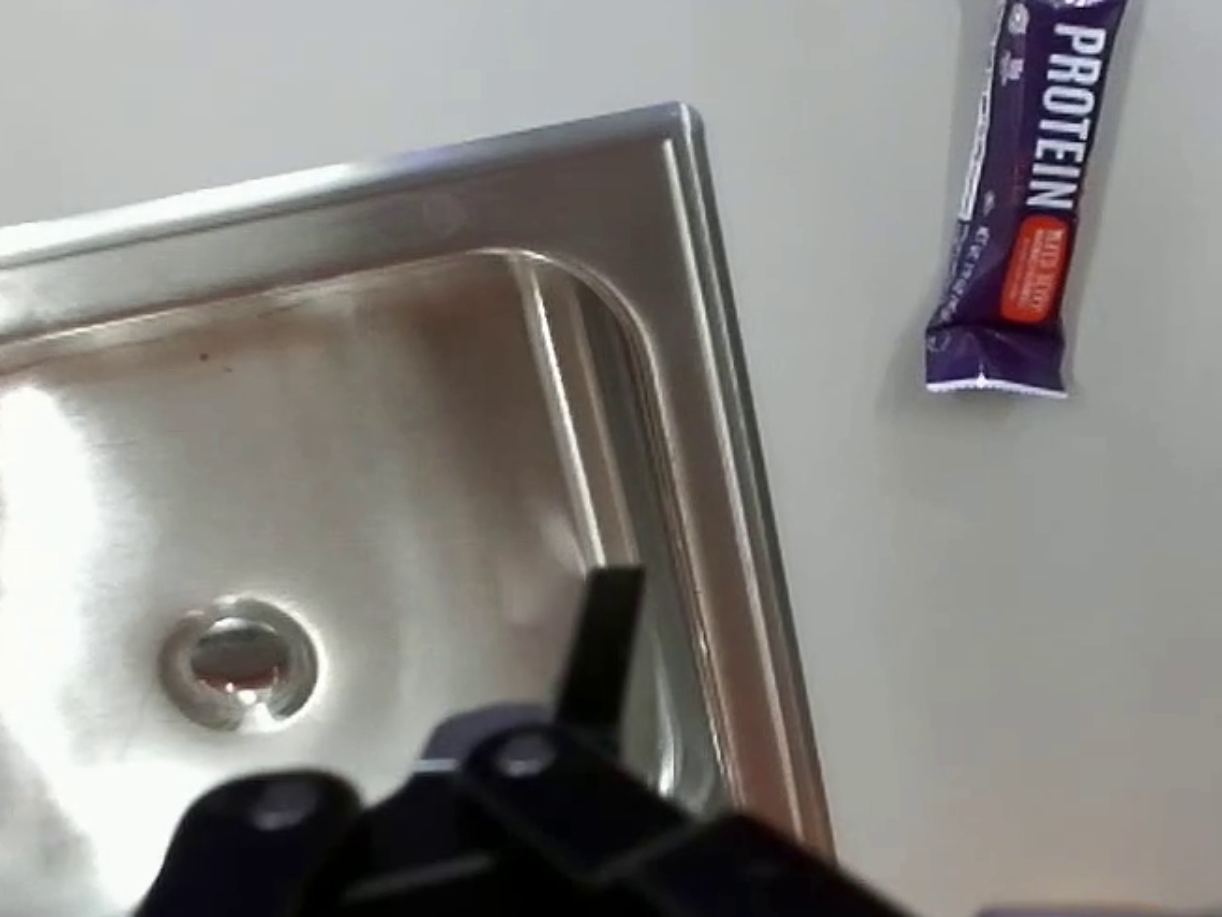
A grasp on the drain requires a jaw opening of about 6.2 centimeters.
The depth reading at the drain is 57.2 centimeters.
